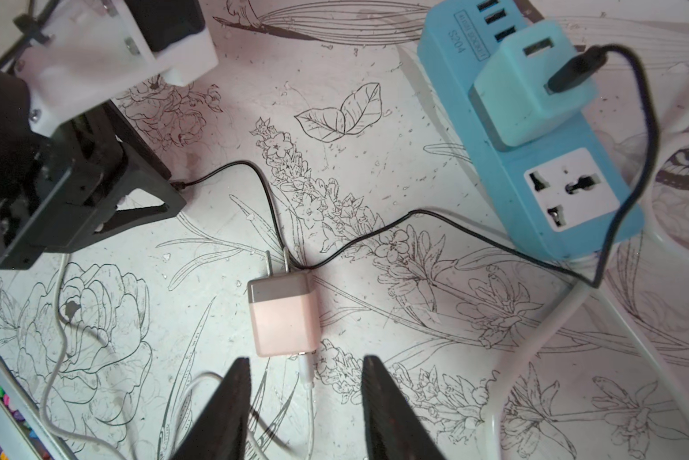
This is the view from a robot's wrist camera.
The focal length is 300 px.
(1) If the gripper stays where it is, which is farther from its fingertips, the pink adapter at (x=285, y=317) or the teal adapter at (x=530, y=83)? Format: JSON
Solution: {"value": "teal adapter"}
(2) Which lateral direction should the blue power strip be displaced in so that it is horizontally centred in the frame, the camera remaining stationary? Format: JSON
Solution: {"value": "left"}
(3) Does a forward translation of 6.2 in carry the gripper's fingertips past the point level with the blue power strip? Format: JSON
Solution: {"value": true}
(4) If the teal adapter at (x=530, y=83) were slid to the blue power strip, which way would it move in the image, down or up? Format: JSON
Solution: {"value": "down"}
